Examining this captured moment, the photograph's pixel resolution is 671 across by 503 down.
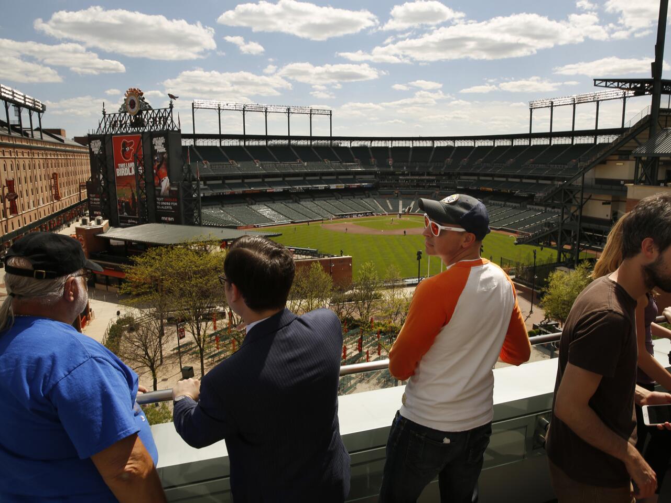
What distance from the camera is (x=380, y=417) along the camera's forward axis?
3005 mm

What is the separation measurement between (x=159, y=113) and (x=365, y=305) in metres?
27.8

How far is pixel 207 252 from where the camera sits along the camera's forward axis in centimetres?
2927

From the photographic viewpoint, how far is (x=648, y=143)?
24858 millimetres

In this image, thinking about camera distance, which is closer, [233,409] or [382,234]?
[233,409]

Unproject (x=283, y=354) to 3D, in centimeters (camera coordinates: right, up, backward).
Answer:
(-23, -46, -203)

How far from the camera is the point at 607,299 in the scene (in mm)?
2250

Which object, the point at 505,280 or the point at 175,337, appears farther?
the point at 175,337

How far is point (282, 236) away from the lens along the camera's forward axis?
169 feet

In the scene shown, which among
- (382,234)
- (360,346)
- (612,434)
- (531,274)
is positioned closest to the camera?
(612,434)

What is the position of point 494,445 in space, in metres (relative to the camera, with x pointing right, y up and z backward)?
(1.17, -1.42, -3.29)

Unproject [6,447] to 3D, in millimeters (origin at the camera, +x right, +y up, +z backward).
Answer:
(-1372, -816, -1938)

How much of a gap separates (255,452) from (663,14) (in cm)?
3659

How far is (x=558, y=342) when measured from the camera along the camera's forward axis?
161 inches

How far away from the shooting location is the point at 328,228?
5725 cm

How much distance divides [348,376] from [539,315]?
26.7m

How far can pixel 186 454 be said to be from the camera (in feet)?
8.49

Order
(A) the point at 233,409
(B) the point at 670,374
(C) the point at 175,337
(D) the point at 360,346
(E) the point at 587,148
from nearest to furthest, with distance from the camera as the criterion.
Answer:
(A) the point at 233,409 < (B) the point at 670,374 < (D) the point at 360,346 < (C) the point at 175,337 < (E) the point at 587,148

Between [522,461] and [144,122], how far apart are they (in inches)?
1797

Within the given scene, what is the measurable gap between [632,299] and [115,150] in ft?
150

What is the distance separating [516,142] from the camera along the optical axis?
7704 centimetres

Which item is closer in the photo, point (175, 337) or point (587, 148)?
point (175, 337)

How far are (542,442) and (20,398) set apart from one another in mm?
3420
